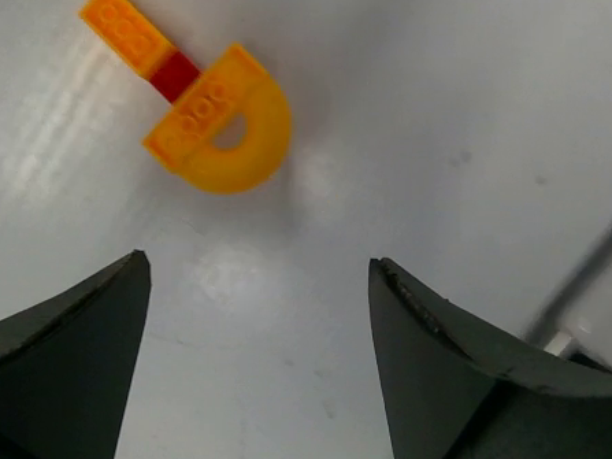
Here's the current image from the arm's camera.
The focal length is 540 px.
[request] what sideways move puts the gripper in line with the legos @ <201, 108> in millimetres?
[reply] 21 to the left
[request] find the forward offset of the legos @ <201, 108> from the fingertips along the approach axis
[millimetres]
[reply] 58
